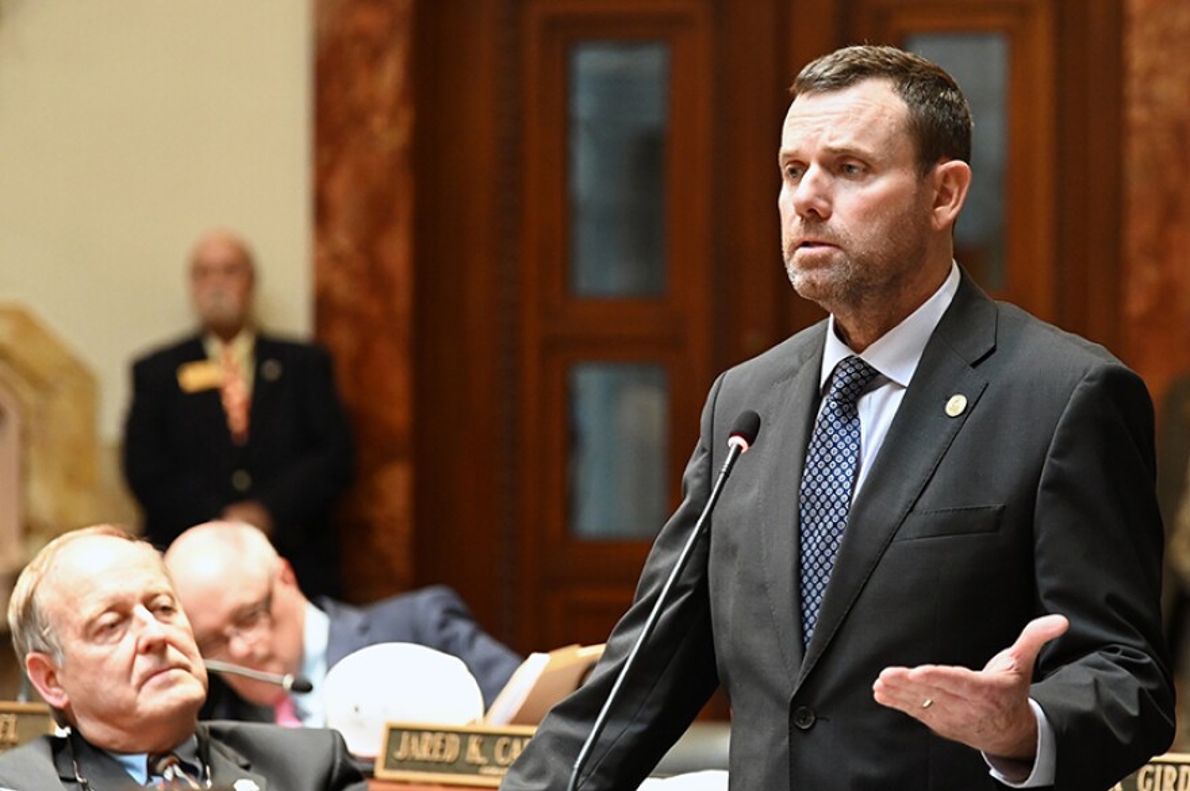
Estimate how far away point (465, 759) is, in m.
7.137
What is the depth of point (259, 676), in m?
7.453
